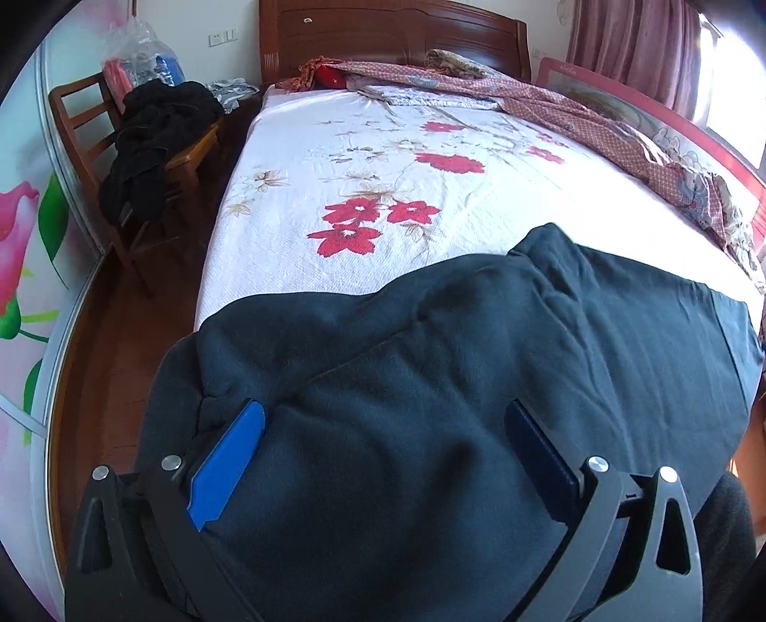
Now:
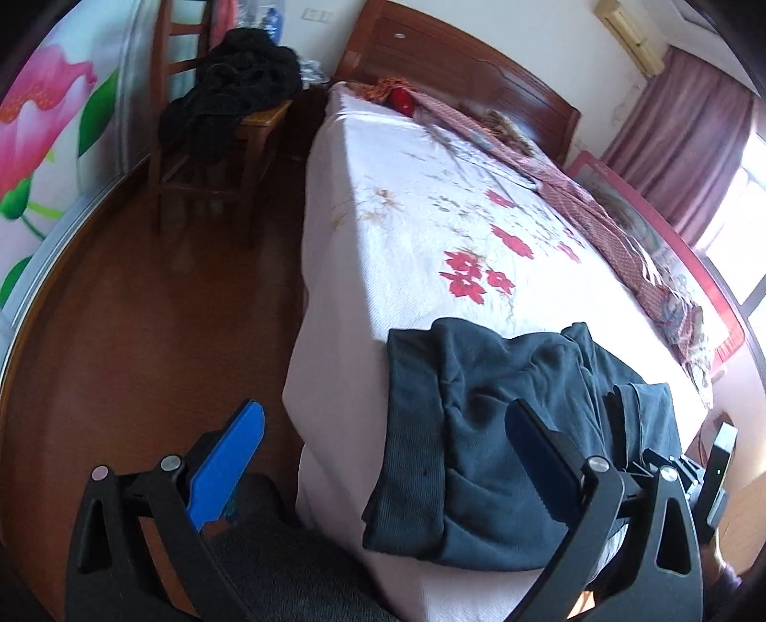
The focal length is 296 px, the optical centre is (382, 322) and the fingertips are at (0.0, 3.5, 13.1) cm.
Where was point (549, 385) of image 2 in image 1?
[452, 346]
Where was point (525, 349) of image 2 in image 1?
[396, 301]
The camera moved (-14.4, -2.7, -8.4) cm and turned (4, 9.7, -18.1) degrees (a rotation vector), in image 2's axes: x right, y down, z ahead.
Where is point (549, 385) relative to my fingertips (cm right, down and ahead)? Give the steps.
In image 1: (452, 346)
Lens distortion: too large to triangulate
Depth by eye ≈ 22.5 cm
Right of the camera ≈ 14.6 cm
Down from the camera ≈ 5.6 cm
Offset = (right, down, depth) - fingertips = (14.6, 5.6, 22.5) - (0.0, 3.5, 13.1) = (14.6, 2.1, 9.4) cm
Between the fingers? no
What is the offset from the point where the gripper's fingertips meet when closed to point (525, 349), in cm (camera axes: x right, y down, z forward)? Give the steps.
In image 1: (396, 301)
Lens distortion: too large to triangulate
Depth by eye ≈ 23.5 cm
Right of the camera ≈ 12.5 cm
Down from the camera ≈ 2.4 cm
Offset = (right, down, depth) - fingertips = (12.5, 2.4, 23.5) - (0.0, 3.5, 13.1) = (12.5, -1.1, 10.4) cm
Between the fingers? no
